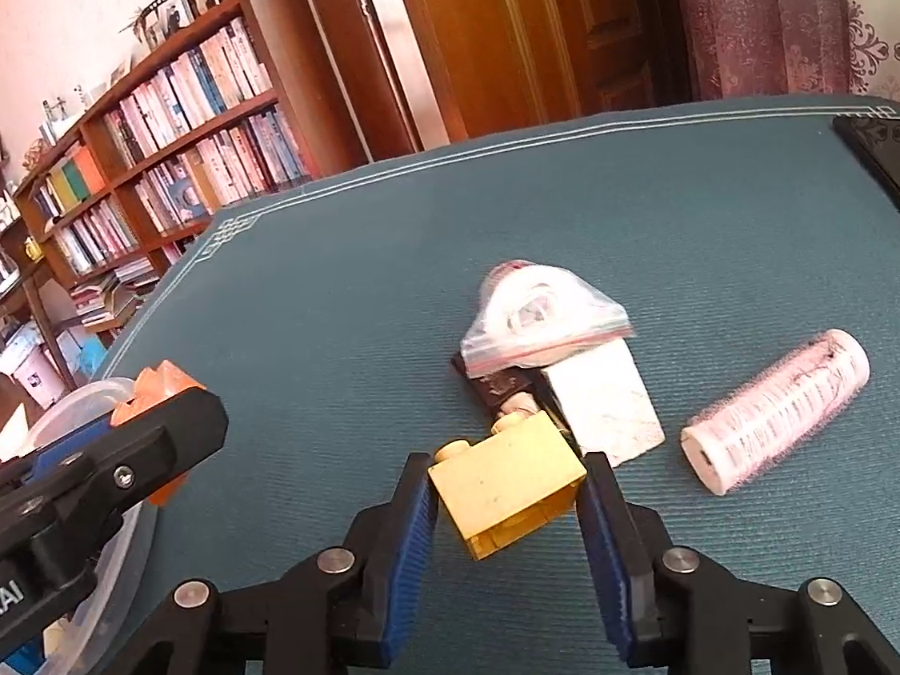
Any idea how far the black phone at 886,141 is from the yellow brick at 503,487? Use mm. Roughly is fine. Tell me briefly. Close to 373 mm.
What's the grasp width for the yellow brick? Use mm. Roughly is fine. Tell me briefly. My estimate is 31 mm.
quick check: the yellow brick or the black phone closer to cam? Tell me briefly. The yellow brick, by the look of it.
